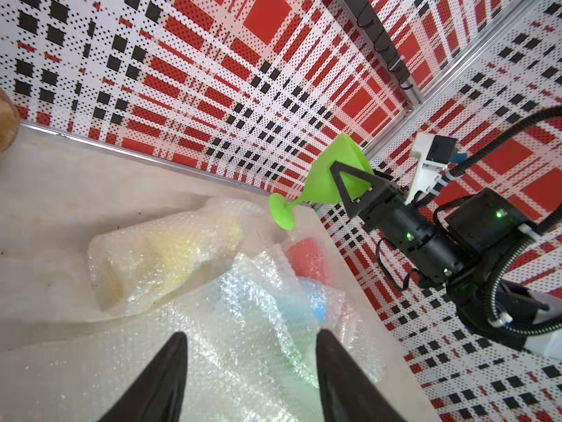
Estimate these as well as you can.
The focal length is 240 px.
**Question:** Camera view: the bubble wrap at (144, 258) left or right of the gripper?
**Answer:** left

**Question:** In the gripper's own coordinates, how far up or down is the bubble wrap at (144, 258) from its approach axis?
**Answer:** down by 8.3 centimetres

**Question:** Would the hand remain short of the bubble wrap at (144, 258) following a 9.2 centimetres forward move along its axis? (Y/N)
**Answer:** Y

